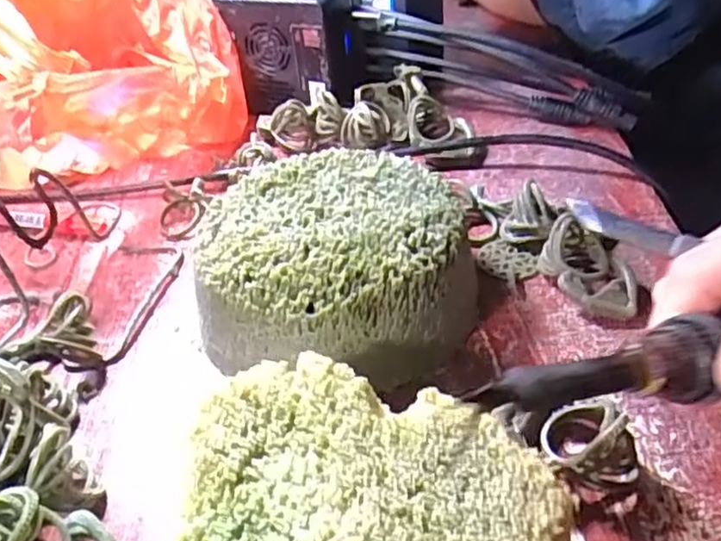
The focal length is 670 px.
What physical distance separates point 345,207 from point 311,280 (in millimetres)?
41

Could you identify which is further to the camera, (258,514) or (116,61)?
(116,61)

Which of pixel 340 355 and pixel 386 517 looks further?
pixel 340 355

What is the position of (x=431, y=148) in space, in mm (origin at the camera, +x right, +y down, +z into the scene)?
(37, -64, 353)

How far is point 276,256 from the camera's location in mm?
234

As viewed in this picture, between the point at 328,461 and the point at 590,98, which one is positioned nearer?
the point at 328,461

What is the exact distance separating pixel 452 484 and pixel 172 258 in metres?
0.20

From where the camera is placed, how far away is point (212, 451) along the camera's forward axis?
6.81 inches

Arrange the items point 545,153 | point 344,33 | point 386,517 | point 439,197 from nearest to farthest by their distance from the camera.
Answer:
point 386,517, point 439,197, point 545,153, point 344,33

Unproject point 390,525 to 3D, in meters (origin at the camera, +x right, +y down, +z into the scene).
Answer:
(0.007, 0.058, 0.154)

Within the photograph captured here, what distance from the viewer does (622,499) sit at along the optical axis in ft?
0.66

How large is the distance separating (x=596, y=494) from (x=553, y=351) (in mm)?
61

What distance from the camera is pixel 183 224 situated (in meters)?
0.33

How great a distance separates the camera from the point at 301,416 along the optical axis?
18.3 cm

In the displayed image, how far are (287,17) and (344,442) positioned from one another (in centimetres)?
27.2

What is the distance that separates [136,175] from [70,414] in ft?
0.59

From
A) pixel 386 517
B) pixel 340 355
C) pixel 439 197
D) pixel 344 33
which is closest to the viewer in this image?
pixel 386 517

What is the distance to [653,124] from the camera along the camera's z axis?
0.56m

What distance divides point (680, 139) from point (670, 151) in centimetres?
1.2

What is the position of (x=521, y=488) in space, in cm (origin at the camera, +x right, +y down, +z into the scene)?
(3.7, 5.1, 15.8)

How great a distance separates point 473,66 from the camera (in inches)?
15.31

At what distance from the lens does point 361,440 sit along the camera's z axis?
0.568 ft

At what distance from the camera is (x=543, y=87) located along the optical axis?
1.253 ft
